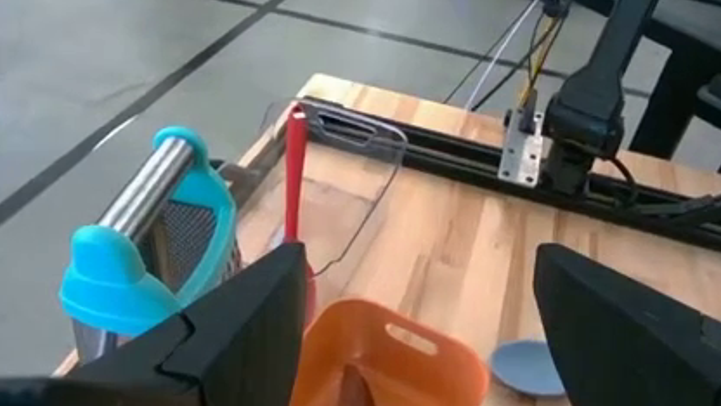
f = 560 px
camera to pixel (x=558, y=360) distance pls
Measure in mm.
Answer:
The camera is separated from pixel (x=558, y=360) by 98 millimetres.
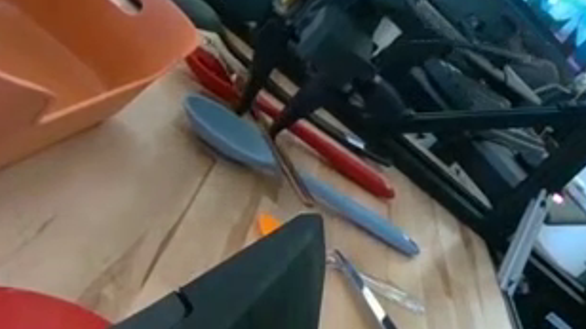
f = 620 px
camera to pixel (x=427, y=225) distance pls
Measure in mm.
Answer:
The camera is separated from pixel (x=427, y=225) by 501 millimetres.
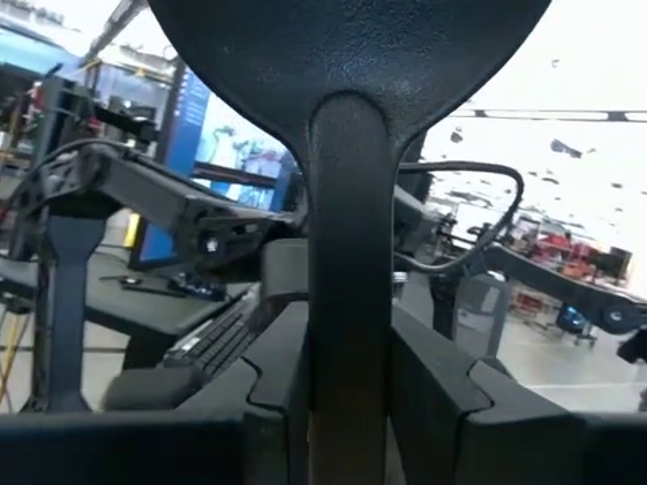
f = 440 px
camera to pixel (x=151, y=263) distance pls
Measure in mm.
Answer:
The camera is separated from pixel (x=151, y=263) by 789 millimetres.
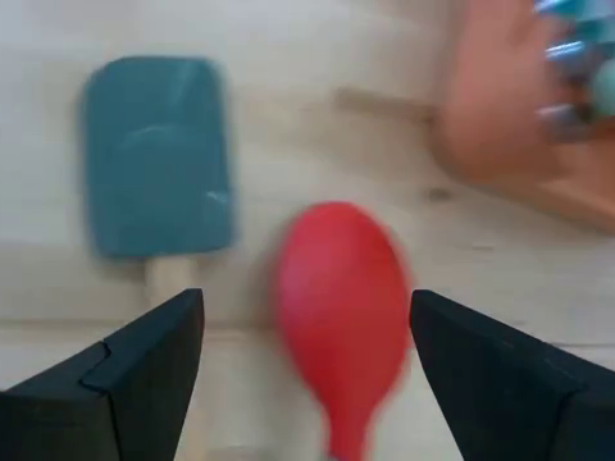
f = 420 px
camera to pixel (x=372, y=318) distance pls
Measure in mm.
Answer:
The camera is separated from pixel (x=372, y=318) by 177 millimetres.
